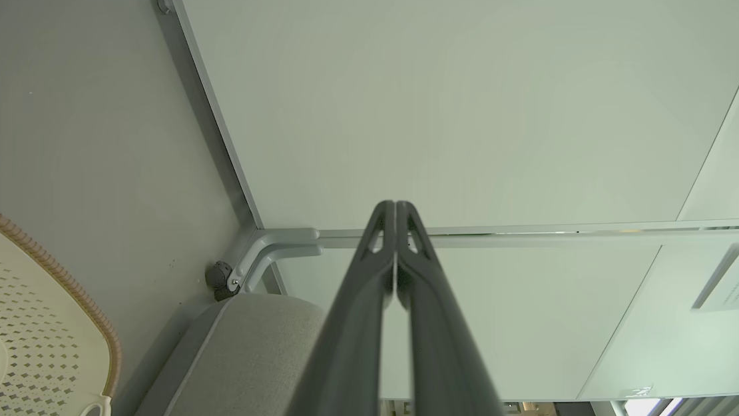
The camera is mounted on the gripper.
How far back from the lens is the point at (251, 364)?
0.594 m or so.

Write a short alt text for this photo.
A sideways view past a dark two-fingered gripper toward pale panels, a grey floor and a caster wheel.

For pixel (495, 42) and pixel (689, 339), which is farther from the camera?
That would be pixel (689, 339).

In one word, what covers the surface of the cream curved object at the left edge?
Holes

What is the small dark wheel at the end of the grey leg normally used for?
Rolling furniture around

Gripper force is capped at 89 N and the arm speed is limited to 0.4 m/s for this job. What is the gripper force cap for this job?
89 N

